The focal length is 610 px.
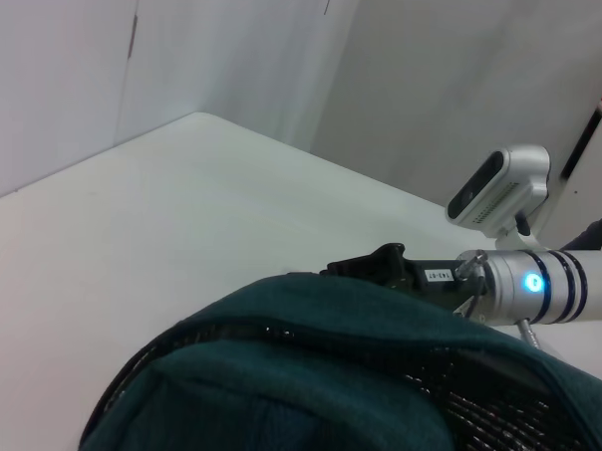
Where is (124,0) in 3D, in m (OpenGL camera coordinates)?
(-0.157, 0.200, -0.543)

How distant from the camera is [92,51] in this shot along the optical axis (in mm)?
534

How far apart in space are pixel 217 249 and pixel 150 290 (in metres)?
0.098

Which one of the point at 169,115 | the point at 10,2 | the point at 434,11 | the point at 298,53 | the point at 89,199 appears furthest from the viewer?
the point at 434,11

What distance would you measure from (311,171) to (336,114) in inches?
31.40

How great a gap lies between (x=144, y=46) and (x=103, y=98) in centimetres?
7.1

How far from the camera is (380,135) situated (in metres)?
1.567

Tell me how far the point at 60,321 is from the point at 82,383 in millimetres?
60

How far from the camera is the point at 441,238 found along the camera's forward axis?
758 mm

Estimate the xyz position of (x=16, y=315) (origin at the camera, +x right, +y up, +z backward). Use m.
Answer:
(-0.195, -0.061, -0.418)

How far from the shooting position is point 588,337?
0.654 m

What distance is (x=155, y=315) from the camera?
46.5 cm

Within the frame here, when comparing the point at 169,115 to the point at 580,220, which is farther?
the point at 580,220

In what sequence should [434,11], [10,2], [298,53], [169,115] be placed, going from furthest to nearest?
[434,11], [298,53], [169,115], [10,2]

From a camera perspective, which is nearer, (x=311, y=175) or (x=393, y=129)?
(x=311, y=175)

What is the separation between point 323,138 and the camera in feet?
5.290

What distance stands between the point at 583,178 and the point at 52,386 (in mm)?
1411

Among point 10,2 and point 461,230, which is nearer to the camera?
point 10,2

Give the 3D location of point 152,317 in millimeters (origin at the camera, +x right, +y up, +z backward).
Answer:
(-112, -70, -462)

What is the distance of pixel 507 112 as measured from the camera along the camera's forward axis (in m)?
1.459

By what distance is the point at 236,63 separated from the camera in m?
0.881

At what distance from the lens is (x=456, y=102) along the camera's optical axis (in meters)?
1.477

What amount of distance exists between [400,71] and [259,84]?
57.3 cm
